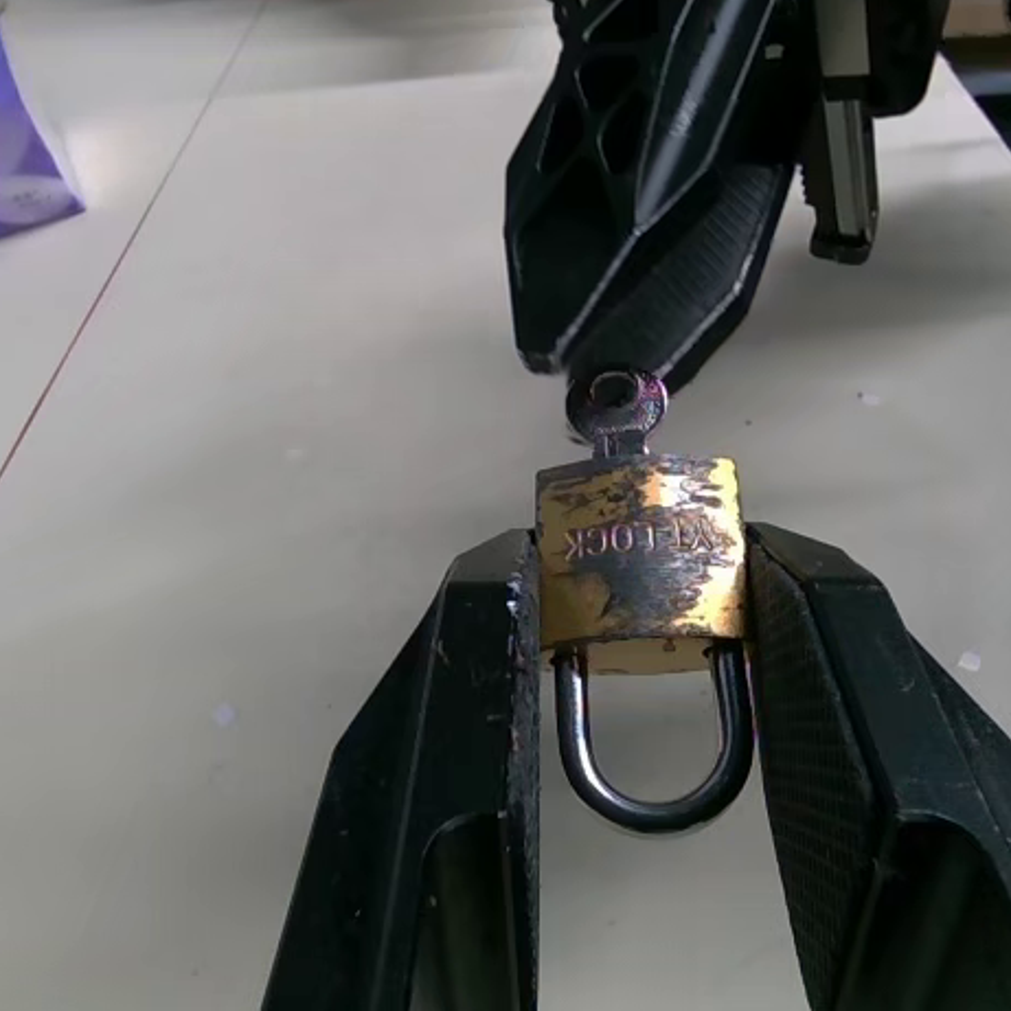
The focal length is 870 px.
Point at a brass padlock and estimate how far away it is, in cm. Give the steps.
Location: (639, 534)
Edge pixels: (633, 370), (652, 833)
Span in the image = √((652 - 633)² + (833 - 370)²) = 463 px
Real span ≈ 5.0 cm
Distance from the camera = focal length · real span / span in the image = 870 · 5.0 / 463 = 9.4 cm
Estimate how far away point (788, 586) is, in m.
0.079
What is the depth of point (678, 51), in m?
0.094
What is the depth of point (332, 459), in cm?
26.9
